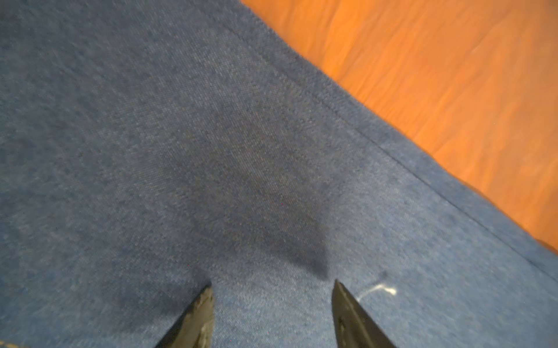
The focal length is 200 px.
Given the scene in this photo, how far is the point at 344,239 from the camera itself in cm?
10.2

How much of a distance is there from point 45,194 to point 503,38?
0.764 ft

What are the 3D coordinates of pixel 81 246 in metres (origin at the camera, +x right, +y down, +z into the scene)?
(-0.084, 0.027, 0.084)

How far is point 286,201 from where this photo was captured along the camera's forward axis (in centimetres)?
9.5

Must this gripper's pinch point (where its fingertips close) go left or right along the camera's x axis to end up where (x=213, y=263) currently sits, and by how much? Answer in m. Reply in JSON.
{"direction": "left", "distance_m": 0.029}

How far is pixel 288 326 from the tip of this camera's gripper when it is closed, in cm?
2.8

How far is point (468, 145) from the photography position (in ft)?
0.365

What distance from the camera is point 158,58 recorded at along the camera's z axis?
0.080m

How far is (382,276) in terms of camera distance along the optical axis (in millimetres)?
107

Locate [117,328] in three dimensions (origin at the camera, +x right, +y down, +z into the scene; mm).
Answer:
(-74, 66, 92)

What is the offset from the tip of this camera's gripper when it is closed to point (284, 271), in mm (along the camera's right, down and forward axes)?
(6, -7, 6)

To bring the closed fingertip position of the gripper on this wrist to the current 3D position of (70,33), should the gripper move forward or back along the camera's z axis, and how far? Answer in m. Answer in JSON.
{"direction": "back", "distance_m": 0.020}

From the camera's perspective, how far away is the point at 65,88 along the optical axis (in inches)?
3.00

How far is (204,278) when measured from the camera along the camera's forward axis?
95 mm

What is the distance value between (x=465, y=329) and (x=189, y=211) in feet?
0.586

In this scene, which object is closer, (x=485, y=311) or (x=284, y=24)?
(x=284, y=24)

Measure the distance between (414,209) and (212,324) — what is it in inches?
4.56

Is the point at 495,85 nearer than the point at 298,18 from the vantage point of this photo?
No

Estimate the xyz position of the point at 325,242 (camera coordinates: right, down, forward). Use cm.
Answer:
(2.6, 3.1, 10.1)

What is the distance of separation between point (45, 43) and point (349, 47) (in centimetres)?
12.4

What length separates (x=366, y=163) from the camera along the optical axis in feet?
0.323

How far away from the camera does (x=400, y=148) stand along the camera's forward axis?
99mm

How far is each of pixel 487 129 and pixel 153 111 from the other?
176 millimetres

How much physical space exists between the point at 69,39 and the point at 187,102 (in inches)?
1.82
